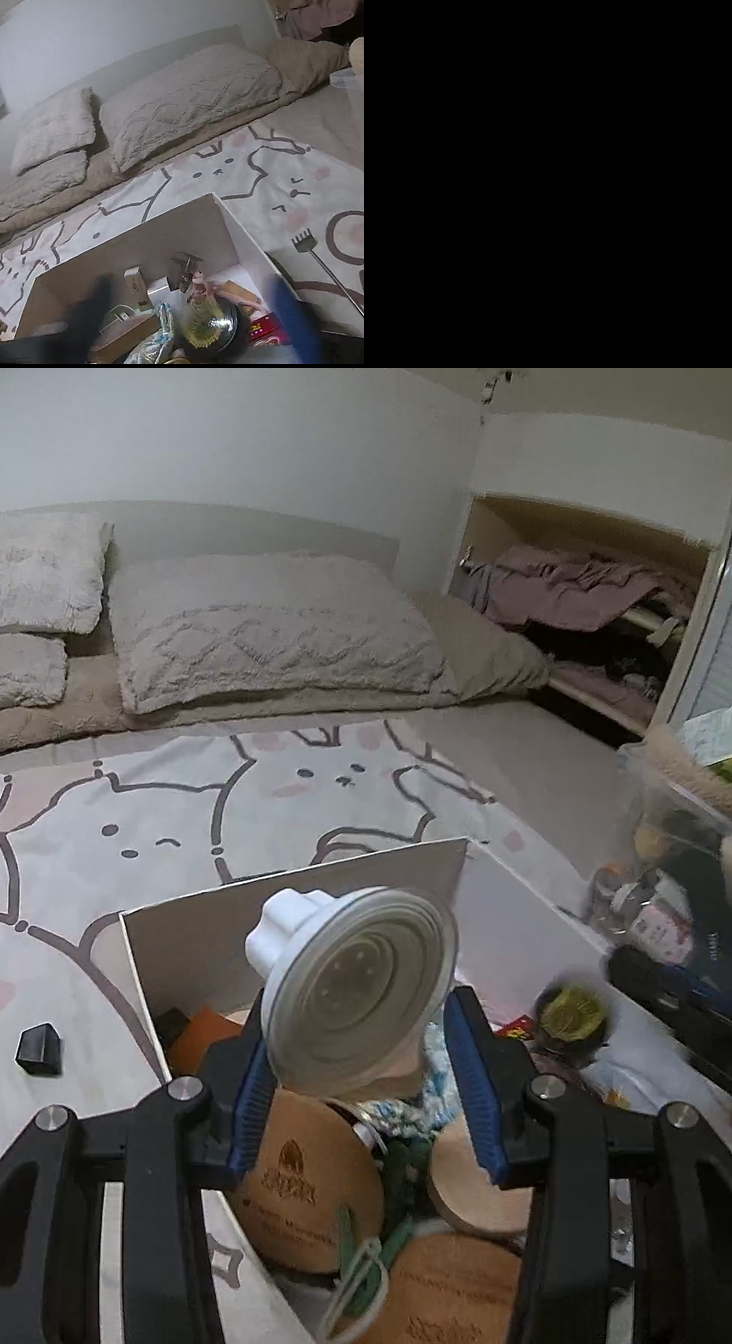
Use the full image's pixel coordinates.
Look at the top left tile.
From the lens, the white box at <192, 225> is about 12 inches away.
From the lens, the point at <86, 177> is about 32 inches away.
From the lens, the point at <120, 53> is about 42 inches away.
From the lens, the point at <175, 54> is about 44 inches away.
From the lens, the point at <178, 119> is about 32 inches away.
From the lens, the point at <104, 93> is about 43 inches away.
